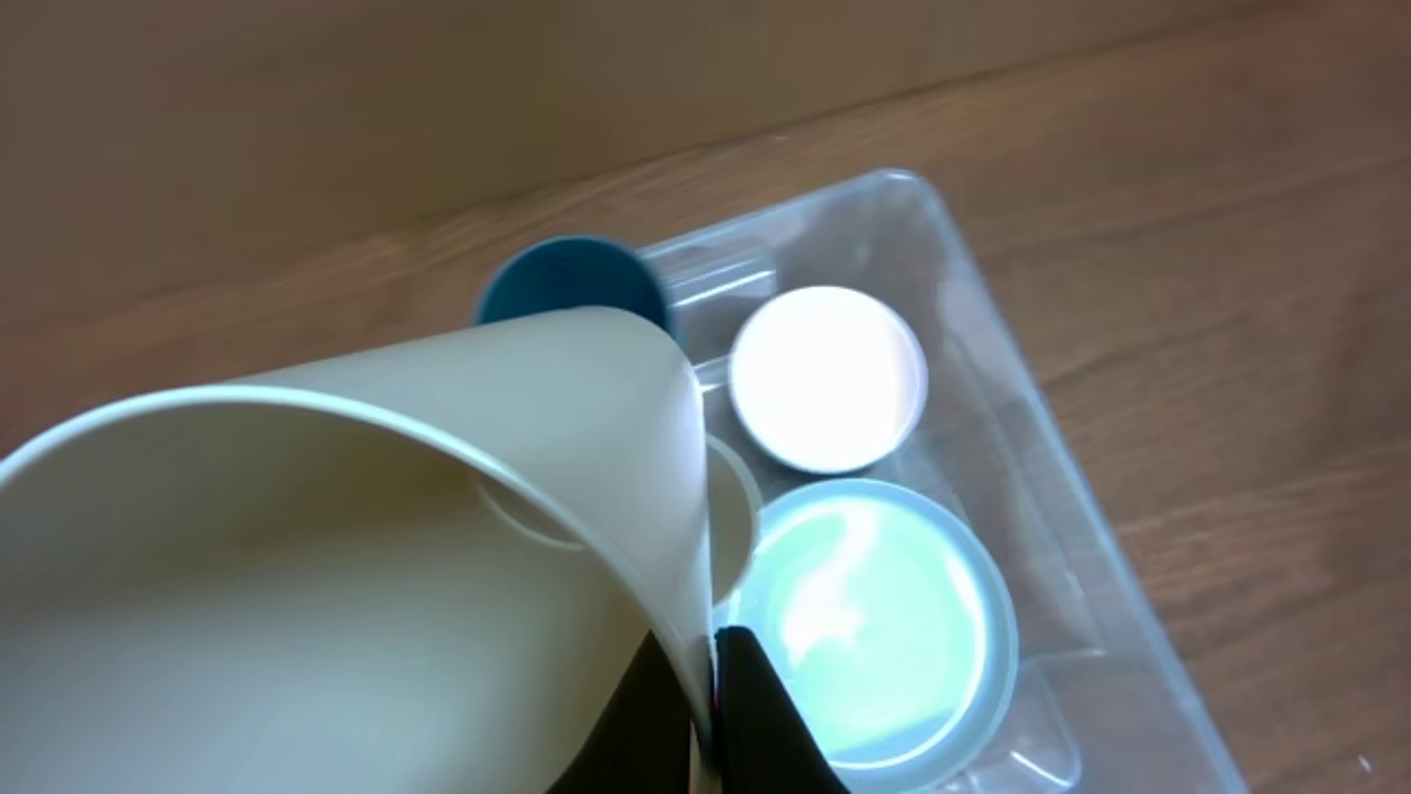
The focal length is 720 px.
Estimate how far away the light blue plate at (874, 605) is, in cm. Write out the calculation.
Real size ≈ 19.5 cm
Opposite edges: (789, 493), (976, 752)
Size in the image = √((976 − 789)² + (752 − 493)²) = 319 px
Distance = focal length × real size ÷ size in the image = 720 × 19.5 ÷ 319 = 44.0 cm
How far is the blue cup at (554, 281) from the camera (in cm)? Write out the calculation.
Real size ≈ 7.7 cm
Opposite edges: (495, 277), (662, 289)
Size in the image = √((662 − 495)² + (289 − 277)²) = 167 px
Distance = focal length × real size ÷ size in the image = 720 × 7.7 ÷ 167 = 33.2 cm
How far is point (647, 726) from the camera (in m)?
0.066
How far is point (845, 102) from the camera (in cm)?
57.9
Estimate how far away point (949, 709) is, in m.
0.448
